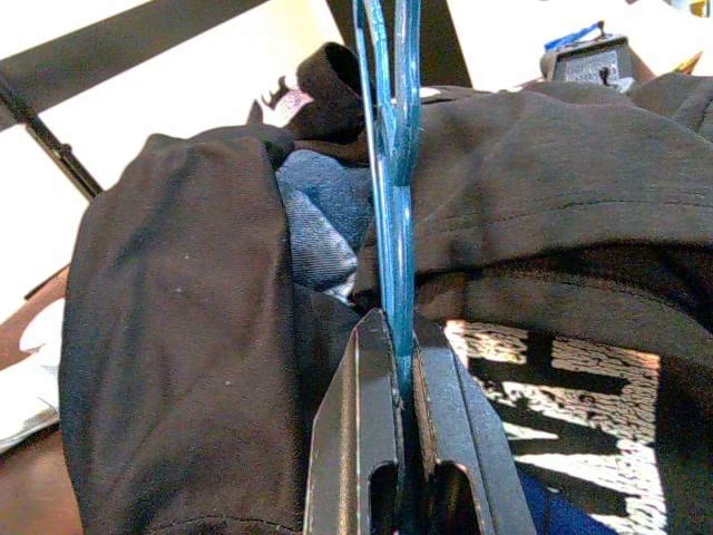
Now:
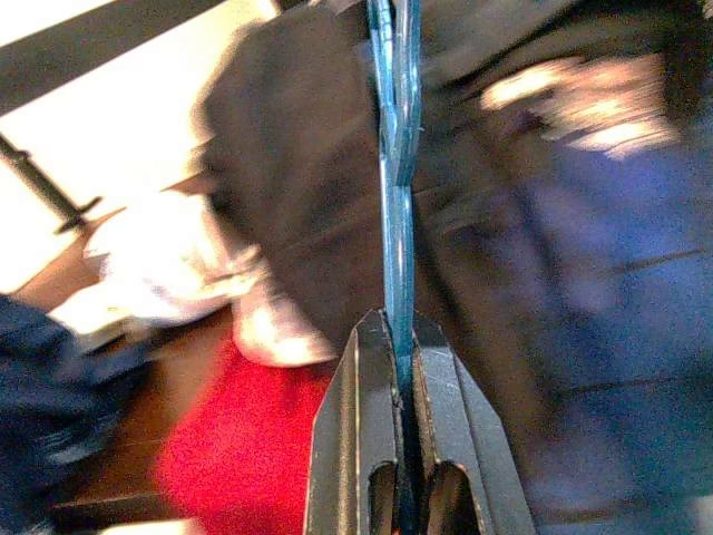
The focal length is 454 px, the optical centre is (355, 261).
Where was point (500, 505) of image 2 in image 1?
on the gripper
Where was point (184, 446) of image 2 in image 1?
out of view
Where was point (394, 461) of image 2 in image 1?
on the gripper
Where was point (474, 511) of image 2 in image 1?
on the gripper
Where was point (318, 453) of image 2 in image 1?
on the gripper
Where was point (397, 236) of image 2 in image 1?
moved
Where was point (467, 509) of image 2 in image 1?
on the gripper
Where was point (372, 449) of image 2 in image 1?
on the gripper
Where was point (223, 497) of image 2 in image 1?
out of view
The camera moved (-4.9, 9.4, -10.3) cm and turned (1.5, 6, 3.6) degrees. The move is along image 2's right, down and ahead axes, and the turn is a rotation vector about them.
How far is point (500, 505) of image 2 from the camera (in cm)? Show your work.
In image 1: it moves with the camera, so can't triangulate
Estimated depth ≈ 6.2 cm
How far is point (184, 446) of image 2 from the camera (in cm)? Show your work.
In image 1: out of view, so can't triangulate
Estimated depth ≈ 24.9 cm
